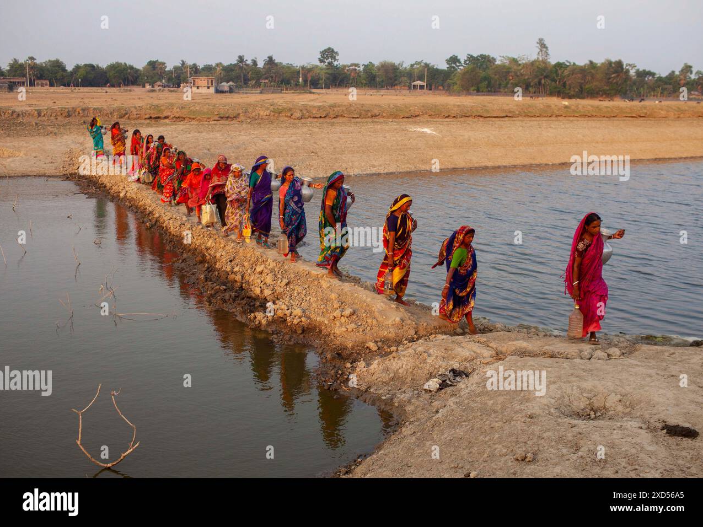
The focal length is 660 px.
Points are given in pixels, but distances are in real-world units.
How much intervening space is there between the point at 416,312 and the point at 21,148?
19672 mm

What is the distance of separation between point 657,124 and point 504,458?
36.2 meters

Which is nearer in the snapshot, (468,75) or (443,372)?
(443,372)

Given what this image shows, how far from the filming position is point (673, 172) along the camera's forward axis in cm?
2729

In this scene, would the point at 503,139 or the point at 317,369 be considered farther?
the point at 503,139

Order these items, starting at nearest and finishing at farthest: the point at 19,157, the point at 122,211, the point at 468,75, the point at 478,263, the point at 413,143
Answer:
the point at 478,263 < the point at 122,211 < the point at 19,157 < the point at 413,143 < the point at 468,75

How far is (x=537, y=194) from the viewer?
67.4ft

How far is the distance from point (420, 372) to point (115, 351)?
368 centimetres

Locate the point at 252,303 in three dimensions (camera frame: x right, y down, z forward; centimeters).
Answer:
(-139, 56, 929)

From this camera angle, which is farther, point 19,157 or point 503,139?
point 503,139

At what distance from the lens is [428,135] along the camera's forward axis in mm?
27803

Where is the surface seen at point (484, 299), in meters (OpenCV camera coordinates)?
(2.02, 0.55, 10.00)

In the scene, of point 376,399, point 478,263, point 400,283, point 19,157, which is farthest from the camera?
point 19,157

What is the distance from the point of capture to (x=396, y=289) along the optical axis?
841 centimetres

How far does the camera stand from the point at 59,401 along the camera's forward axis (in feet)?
21.8

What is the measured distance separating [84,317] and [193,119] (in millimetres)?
20874

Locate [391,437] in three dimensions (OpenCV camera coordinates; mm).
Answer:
(352, 1523, 5792)

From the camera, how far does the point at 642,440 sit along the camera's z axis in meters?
4.68

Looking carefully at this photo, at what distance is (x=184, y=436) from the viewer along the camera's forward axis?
6016mm

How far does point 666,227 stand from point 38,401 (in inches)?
576

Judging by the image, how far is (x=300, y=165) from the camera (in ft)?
75.5

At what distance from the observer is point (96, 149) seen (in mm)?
21086
